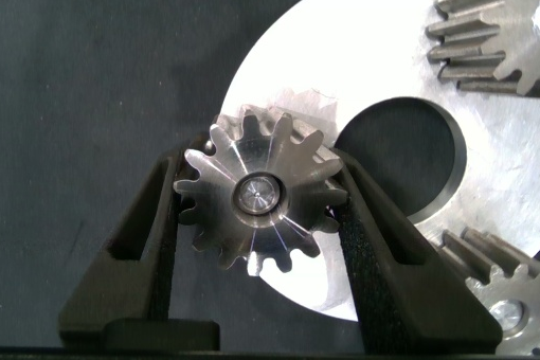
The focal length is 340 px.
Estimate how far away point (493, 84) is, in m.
0.100
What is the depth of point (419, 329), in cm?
6.4
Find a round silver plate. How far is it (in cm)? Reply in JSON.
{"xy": [511, 180], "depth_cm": 12.5}
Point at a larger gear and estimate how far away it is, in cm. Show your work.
Pixel: (257, 205)
Endpoints: (236, 259), (289, 114)
Apparent span = sqrt((289 - 236)**2 + (259 - 114)**2) = 154 px
Actual span ~ 4.5 cm
Depth = focal length * actual span / apparent span = 340 * 4.5 / 154 = 9.9 cm
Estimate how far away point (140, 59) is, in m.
0.124
